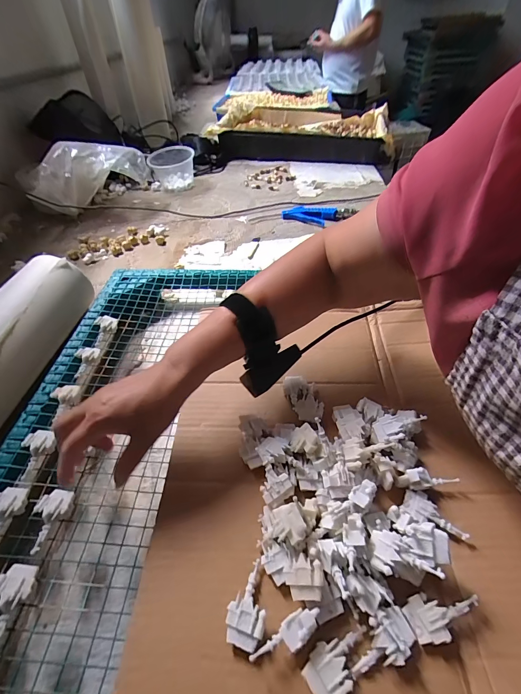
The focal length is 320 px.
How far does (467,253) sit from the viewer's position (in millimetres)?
199

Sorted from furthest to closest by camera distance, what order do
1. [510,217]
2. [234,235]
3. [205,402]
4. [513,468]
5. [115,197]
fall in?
[115,197] > [234,235] > [205,402] > [513,468] > [510,217]

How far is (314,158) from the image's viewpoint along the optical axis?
110.9cm

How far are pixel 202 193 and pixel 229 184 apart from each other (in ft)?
0.33

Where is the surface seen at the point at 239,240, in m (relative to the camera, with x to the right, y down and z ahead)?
(-0.053, -0.264, 0.783)

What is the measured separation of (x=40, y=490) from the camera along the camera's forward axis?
1.063ft

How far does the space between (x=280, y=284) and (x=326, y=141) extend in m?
1.06

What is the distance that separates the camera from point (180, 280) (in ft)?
1.85

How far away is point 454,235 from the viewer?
0.682 ft

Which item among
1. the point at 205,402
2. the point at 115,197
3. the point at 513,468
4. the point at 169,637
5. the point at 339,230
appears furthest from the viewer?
the point at 115,197

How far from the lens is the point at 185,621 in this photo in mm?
247

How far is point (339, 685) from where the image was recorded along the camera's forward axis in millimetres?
211

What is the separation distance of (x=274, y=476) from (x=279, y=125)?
1.35 m

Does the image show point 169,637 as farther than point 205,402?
No

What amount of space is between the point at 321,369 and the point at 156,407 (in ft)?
0.70

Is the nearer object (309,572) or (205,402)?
(309,572)

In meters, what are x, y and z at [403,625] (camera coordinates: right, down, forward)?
(0.107, 0.207, 0.236)

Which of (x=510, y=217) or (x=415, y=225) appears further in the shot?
(x=415, y=225)

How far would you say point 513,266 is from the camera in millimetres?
186

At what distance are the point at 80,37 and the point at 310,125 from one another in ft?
2.71

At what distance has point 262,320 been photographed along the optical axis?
31.7 cm

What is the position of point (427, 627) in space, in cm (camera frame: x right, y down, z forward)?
(12.2, 20.5, 23.1)

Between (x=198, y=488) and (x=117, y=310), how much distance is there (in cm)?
32.7
